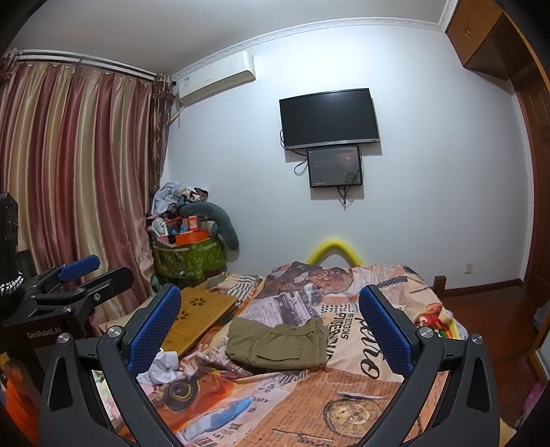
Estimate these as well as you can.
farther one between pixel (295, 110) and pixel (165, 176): pixel (165, 176)
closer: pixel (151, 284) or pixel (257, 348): pixel (257, 348)
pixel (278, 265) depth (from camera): 1.9m
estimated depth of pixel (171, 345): 0.6m
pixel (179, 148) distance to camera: 2.1m
